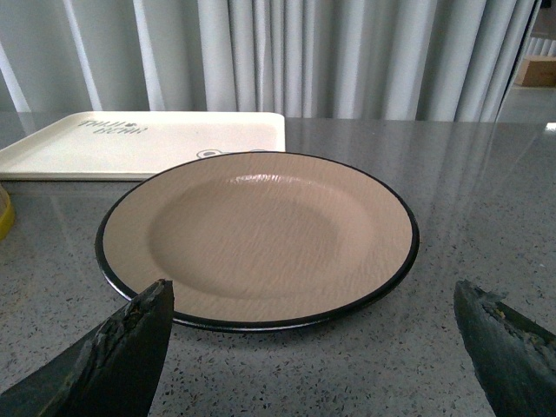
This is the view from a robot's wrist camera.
- What's the approach distance from the fingertips to the plate near (269,241)? Use inches. Return JSON.
- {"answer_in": 6.1}
- If you want to line up with the plate near (269,241), is it a left or a right move? Return JSON.
- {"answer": "left"}
